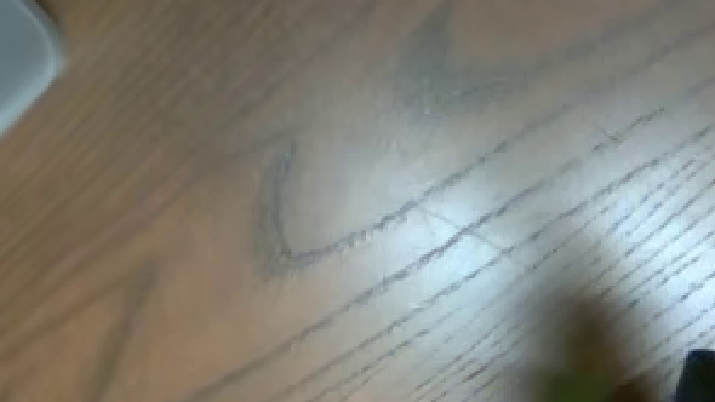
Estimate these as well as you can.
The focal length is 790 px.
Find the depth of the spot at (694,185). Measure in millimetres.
approximately 288 mm
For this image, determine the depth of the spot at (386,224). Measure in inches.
approximately 12.0 in
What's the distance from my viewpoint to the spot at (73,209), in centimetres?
approximately 31.3 cm
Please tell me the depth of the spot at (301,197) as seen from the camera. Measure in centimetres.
approximately 30.2 cm
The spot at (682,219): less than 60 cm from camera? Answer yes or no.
yes
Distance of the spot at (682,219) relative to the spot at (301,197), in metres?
approximately 0.137 m
